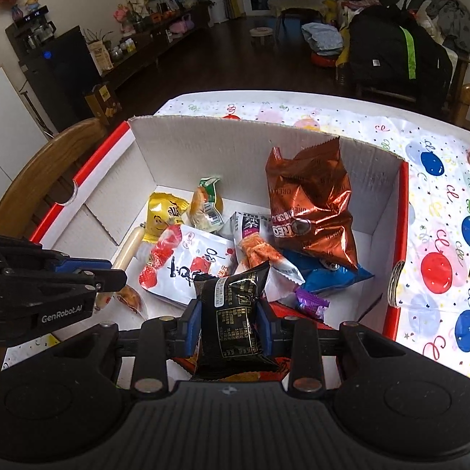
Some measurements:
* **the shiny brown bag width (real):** 6 centimeters
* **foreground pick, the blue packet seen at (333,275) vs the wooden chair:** the blue packet
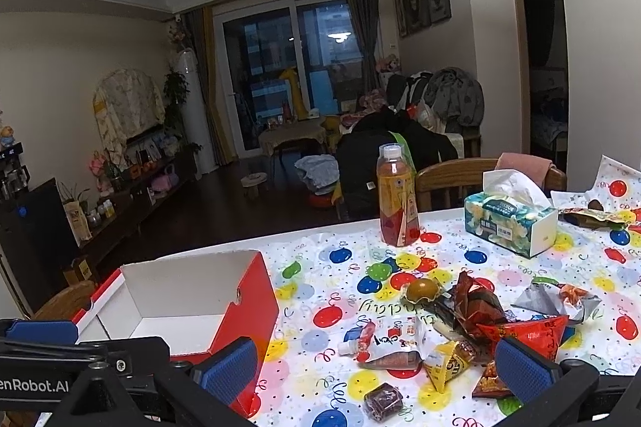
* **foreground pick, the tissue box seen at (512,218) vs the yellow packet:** the yellow packet
